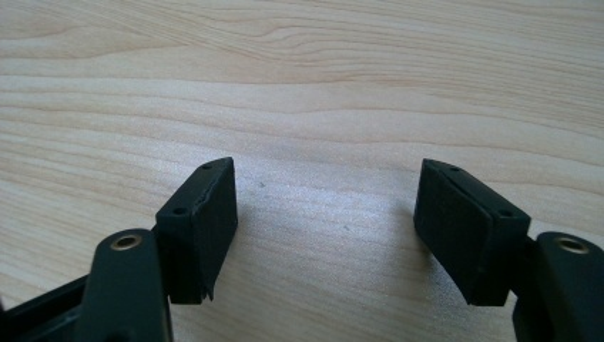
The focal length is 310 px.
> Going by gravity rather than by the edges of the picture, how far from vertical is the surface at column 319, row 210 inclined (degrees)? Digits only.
90
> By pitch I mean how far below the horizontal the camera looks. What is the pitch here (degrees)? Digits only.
61
